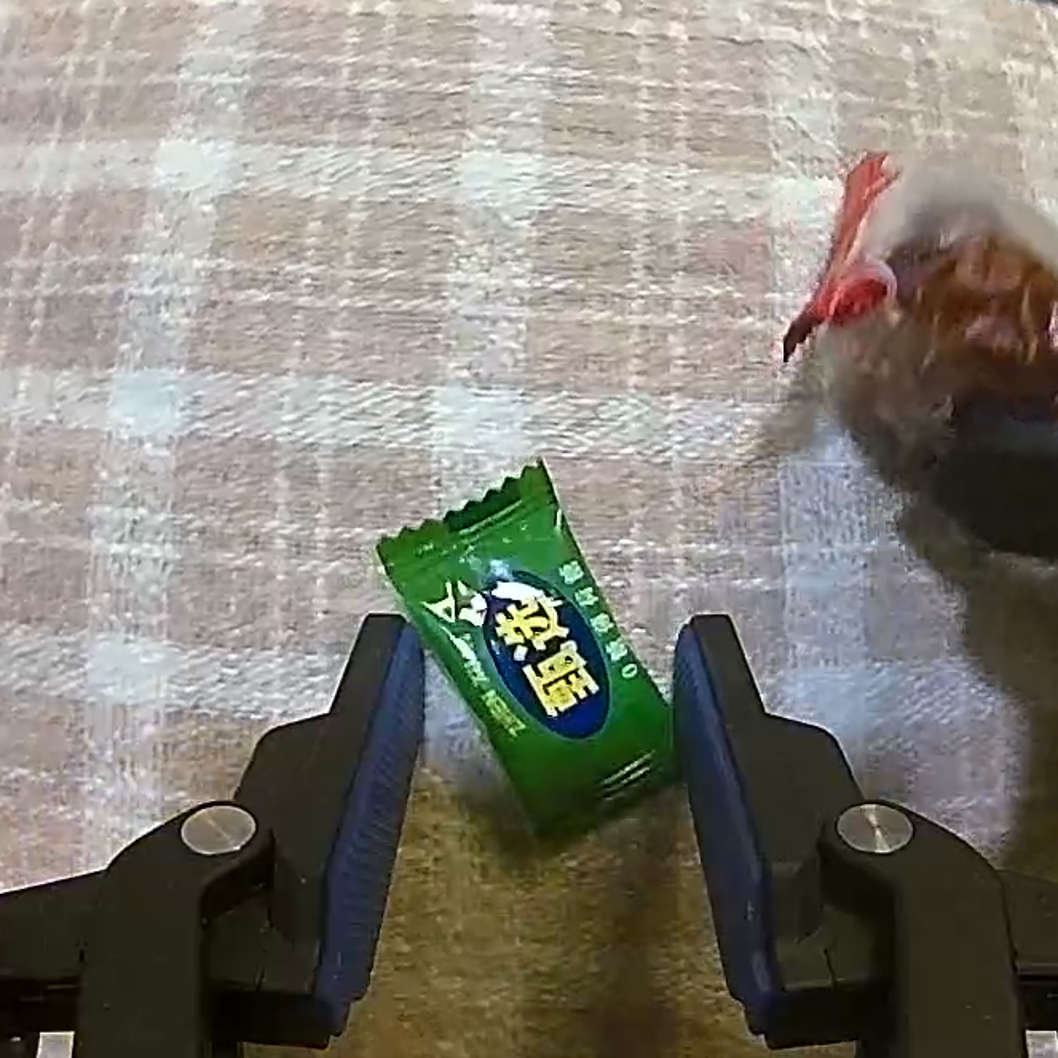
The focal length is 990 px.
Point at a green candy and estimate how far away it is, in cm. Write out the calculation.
Position in the image: (530, 674)
Edge pixels: (458, 508), (615, 806)
Size in the image = √((615 − 458)² + (806 − 508)²) = 337 px
Real size ≈ 4.4 cm
Distance from the camera = focal length × real size ÷ size in the image = 990 × 4.4 ÷ 337 = 12.9 cm
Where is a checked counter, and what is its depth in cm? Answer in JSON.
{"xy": [192, 225], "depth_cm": 14.3}
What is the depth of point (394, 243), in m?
0.145
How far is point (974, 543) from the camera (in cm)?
13.8
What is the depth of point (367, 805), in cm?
8.8
